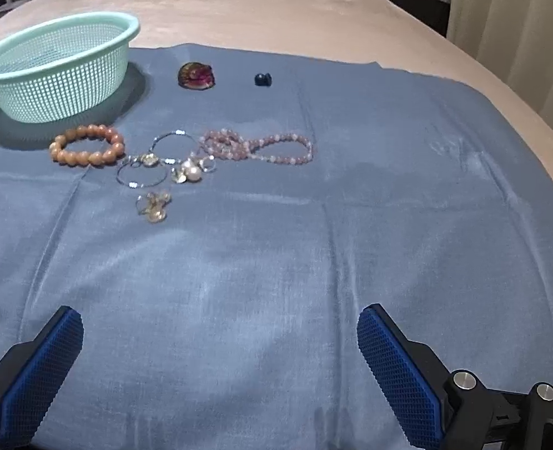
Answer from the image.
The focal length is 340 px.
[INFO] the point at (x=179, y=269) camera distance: 211 millimeters
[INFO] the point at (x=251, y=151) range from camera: 303 millimeters
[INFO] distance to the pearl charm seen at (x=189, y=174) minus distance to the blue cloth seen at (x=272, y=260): 41 millimeters
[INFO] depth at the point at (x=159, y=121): 320 millimeters
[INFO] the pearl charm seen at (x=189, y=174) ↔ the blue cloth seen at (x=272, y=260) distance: 102 millimeters
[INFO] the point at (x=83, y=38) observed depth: 355 millimeters
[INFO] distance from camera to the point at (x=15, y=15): 701 millimeters
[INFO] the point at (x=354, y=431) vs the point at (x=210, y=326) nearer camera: the point at (x=354, y=431)
